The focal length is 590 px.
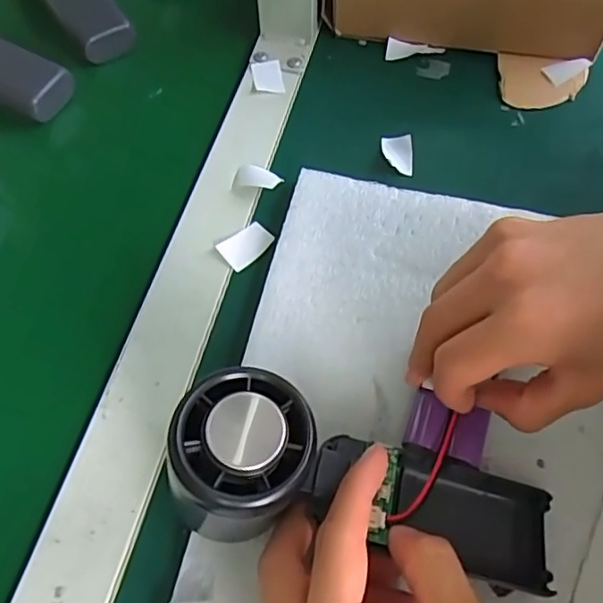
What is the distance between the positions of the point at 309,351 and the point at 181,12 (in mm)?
294

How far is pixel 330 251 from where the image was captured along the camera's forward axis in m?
0.332

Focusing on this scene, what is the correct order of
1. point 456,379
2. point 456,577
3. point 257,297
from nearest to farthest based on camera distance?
point 456,577, point 456,379, point 257,297

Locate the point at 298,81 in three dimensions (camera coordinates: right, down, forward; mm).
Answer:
(-1, -157, 406)

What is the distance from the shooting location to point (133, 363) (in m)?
0.313

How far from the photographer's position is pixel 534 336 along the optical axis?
0.209m

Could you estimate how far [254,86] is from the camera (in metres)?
0.403

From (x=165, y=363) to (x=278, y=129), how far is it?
0.559 feet

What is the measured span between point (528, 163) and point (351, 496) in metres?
0.260

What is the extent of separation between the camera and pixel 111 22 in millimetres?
409

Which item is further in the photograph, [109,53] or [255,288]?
[109,53]

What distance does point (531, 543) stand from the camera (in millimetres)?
254

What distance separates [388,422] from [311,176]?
0.500ft

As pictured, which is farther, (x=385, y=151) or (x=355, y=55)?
(x=355, y=55)

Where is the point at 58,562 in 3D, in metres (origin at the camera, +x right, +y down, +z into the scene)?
(-0.104, 0.111, 0.276)

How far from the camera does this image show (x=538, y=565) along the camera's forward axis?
24.8cm

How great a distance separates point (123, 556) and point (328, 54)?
1.118 ft

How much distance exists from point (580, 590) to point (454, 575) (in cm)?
8.6

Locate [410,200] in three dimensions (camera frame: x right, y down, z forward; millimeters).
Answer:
(66, -62, 347)

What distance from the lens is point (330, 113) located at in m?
0.394

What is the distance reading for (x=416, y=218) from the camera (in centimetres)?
34.0

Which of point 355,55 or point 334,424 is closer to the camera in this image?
point 334,424

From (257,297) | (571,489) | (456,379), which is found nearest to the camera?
(456,379)
